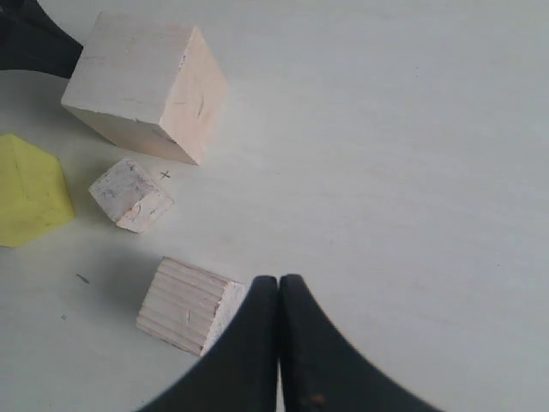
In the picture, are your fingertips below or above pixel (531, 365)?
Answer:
above
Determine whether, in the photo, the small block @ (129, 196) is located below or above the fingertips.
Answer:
above
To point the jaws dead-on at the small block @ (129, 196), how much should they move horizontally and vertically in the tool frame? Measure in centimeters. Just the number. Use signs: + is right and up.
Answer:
-10.6, -4.2
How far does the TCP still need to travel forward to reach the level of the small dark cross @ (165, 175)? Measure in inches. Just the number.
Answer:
9.5
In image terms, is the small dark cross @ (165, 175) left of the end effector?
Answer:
yep
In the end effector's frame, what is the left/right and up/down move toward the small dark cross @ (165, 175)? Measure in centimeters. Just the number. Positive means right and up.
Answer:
-9.0, -4.1
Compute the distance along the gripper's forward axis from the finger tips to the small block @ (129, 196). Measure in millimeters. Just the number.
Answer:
193
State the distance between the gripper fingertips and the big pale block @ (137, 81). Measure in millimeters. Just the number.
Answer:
223
